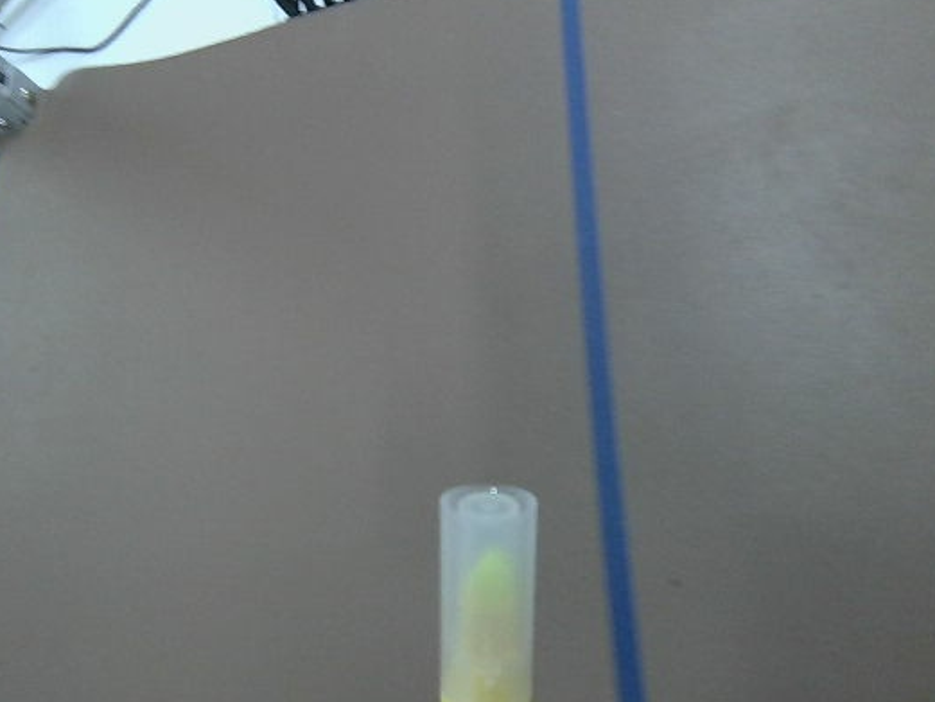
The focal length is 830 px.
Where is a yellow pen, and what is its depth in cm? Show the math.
Location: (487, 521)
Opposite edges: (442, 639), (532, 639)
Span in pixels = 532 - 442 = 90 px
Real span ~ 1.5 cm
Depth = focal length * real span / span in pixels = 830 * 1.5 / 90 = 13.8 cm
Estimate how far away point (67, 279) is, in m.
0.502
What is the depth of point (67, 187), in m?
0.534
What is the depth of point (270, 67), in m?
0.506
